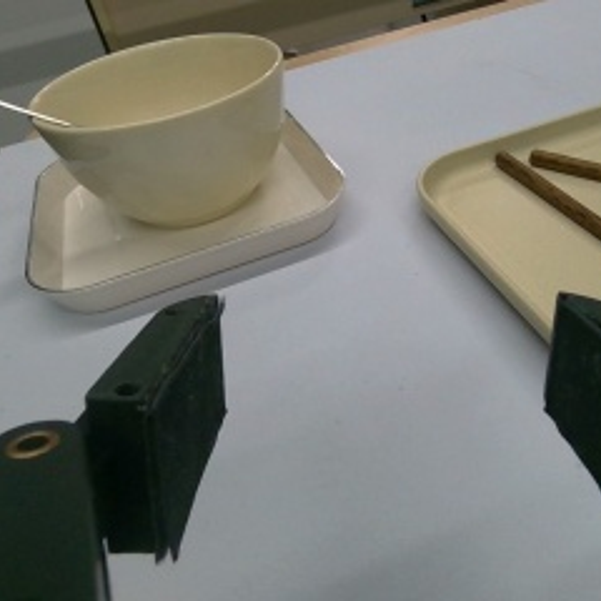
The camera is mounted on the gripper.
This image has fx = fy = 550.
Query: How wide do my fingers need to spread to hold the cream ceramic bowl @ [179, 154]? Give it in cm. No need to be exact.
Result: 10 cm
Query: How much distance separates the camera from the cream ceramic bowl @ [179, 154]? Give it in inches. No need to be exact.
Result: 9 in
